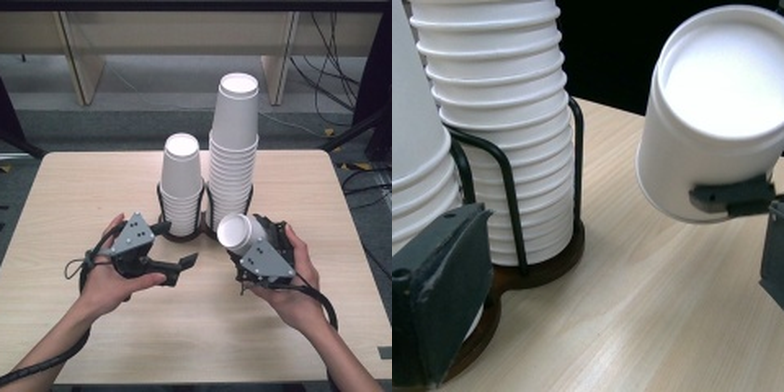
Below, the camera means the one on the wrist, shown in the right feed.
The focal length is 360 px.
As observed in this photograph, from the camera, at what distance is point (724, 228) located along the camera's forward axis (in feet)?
1.14

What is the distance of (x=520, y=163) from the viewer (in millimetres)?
229

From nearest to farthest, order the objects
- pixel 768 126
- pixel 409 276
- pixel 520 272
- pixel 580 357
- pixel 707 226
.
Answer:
pixel 409 276, pixel 768 126, pixel 580 357, pixel 520 272, pixel 707 226

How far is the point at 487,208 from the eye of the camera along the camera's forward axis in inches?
9.87

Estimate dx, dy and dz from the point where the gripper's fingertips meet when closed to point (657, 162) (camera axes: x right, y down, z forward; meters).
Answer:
(0.022, -0.025, 0.068)

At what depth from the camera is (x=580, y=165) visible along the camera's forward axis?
0.941ft

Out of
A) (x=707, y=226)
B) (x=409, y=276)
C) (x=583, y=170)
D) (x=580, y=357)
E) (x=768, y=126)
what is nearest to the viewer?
(x=409, y=276)

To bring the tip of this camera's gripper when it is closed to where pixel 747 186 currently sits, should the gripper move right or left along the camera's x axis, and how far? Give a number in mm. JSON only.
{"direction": "right", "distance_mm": 63}

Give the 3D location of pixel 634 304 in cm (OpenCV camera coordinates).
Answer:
(3.6, 8.4, 27.4)

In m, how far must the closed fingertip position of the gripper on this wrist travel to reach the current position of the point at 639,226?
0.24

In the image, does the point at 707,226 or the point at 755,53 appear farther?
the point at 707,226

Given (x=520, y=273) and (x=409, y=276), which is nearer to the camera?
(x=409, y=276)

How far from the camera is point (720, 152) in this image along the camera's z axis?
147mm

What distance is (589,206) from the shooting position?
1.231ft

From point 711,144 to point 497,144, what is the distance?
0.13 m

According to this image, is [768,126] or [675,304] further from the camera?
[675,304]

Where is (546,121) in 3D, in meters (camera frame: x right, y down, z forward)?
(-0.026, -0.047, 0.227)

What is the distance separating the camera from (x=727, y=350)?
24.3cm

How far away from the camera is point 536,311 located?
0.27 meters

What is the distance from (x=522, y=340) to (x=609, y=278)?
86 mm

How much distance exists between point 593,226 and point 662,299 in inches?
4.06

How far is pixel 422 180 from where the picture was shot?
170 millimetres

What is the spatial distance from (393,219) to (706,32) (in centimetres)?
16.2

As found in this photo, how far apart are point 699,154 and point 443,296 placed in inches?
4.66

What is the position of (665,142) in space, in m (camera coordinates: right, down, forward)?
(0.036, -0.024, 0.163)

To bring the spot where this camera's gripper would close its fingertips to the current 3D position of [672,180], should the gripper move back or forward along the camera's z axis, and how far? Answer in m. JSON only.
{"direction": "forward", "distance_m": 0.070}
